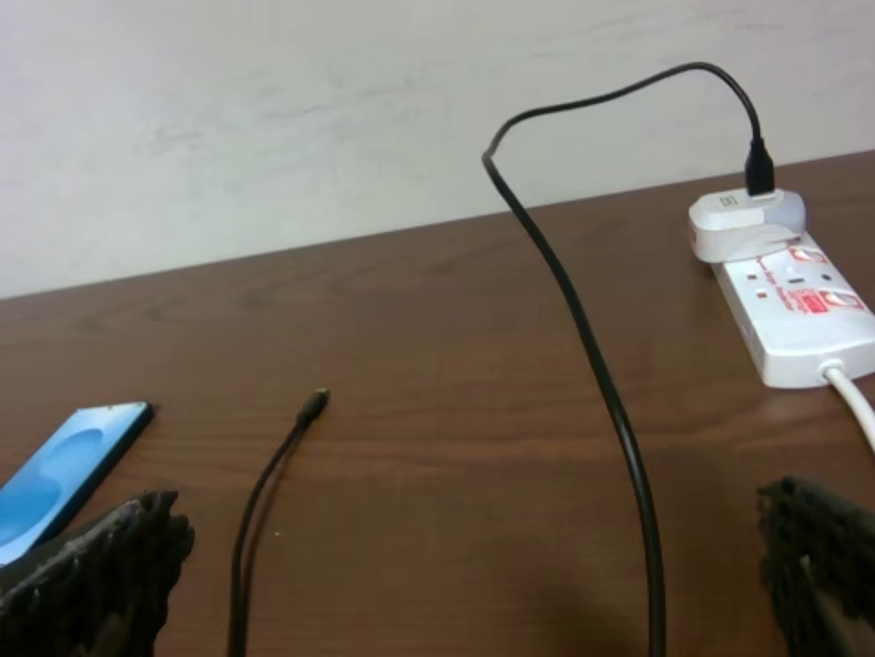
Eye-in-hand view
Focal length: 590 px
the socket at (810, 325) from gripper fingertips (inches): 11.8
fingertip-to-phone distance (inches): 15.8
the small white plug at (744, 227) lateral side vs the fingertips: right
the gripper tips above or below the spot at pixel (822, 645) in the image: above
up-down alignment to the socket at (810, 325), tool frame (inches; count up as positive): -2.4
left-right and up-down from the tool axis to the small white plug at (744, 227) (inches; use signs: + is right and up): (7.2, -1.1)
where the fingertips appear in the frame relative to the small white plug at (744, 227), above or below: below
